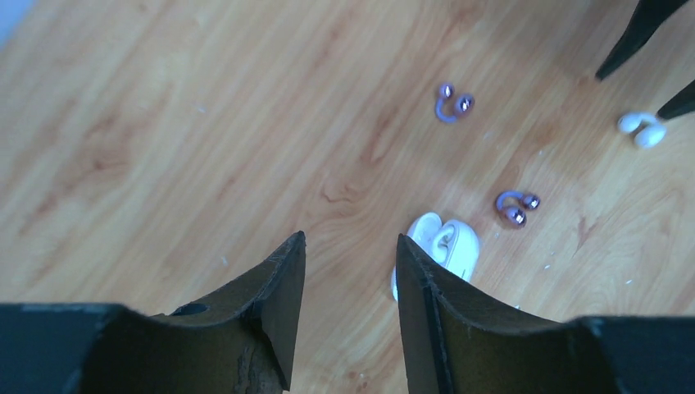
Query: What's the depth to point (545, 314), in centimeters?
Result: 24.7 cm
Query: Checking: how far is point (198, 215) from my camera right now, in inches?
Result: 11.2 in
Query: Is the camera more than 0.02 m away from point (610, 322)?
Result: Yes
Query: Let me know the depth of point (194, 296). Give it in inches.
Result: 10.9 in
